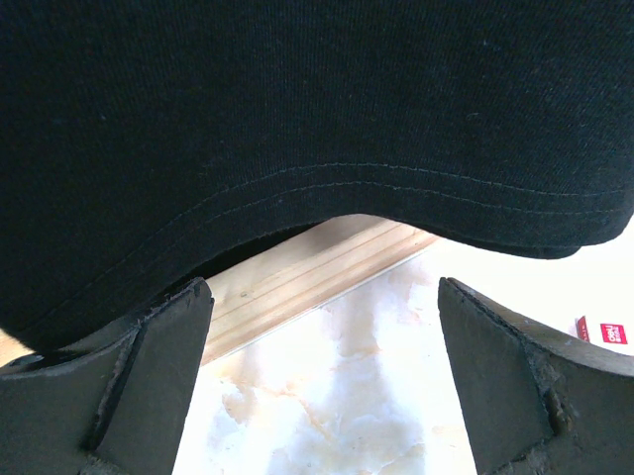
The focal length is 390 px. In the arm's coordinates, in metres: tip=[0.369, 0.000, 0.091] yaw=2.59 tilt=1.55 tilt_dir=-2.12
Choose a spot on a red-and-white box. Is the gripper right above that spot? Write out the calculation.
Red-and-white box: pixel (610, 335)
Spot straight below the gripper: (343, 363)
Gap right in the picture ≈ 0.133 m
Gap up in the picture ≈ 0.003 m
Picture right, in the arm's axes = (cos(yaw), sin(yaw)) = (cos(2.59), sin(2.59)) = (-0.852, 0.524)
Picture up, in the arm's axes = (-sin(yaw), cos(yaw)) = (-0.524, -0.852)
Move = gap right * picture right + gap up * picture up = 0.133 * (-0.852, 0.524) + 0.003 * (-0.524, -0.852) = (-0.115, 0.067) m
Goal = tip + move = (0.369, 0.000) + (-0.115, 0.067) = (0.254, 0.067) m
Length of the move = sqrt((-0.115)^2 + 0.067^2) = 0.133 m
Lined up (within 0.02 m)? 0.133 >= 0.02, so no
